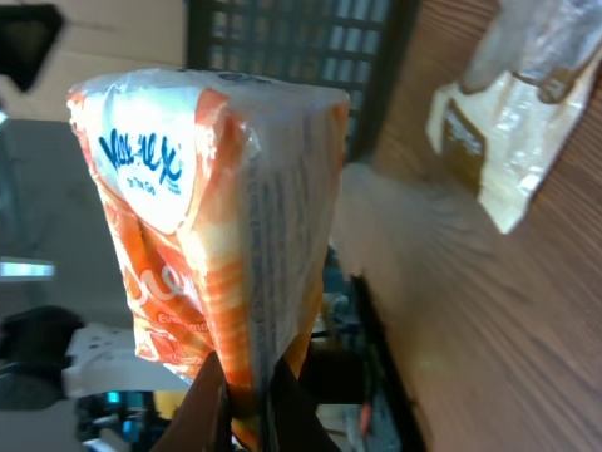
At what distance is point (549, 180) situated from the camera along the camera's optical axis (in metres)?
0.295

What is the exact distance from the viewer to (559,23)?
0.271 metres

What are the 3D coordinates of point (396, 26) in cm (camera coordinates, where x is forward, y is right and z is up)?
(50.5, 11.5, 24.1)

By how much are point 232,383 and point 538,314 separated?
0.281m

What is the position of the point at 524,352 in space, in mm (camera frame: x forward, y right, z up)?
(303, 156, -89)

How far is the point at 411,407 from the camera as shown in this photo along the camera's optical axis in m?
0.437

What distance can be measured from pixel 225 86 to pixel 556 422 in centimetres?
30.7

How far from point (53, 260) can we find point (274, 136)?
12.746ft

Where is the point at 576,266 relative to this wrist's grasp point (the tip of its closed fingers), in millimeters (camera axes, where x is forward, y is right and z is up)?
(176, 180, 9)

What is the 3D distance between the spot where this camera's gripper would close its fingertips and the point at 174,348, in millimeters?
21

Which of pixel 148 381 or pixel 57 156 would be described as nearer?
pixel 148 381

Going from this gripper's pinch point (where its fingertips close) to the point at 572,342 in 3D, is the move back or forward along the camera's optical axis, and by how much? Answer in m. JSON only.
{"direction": "forward", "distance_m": 0.174}

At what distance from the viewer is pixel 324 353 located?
481 mm

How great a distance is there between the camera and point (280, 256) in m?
0.071

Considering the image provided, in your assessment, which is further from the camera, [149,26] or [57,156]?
[57,156]

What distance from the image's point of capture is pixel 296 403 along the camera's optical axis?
6.8 centimetres

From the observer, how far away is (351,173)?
682 millimetres

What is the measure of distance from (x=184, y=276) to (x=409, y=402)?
0.428m

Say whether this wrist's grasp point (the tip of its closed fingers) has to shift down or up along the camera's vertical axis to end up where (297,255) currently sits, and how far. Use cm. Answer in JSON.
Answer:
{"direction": "up", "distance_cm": 2.9}

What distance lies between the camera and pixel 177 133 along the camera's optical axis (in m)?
0.062

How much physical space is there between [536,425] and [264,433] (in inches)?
11.14

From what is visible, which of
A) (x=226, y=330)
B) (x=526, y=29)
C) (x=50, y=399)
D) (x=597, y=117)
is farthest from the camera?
(x=50, y=399)

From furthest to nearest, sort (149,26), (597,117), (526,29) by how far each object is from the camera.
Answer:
1. (149,26)
2. (526,29)
3. (597,117)

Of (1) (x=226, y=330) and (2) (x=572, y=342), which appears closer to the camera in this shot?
(1) (x=226, y=330)

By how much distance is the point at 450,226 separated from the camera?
0.403 metres

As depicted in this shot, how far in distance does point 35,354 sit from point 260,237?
417 millimetres

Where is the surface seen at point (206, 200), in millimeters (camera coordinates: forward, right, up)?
(61, -15, 4)
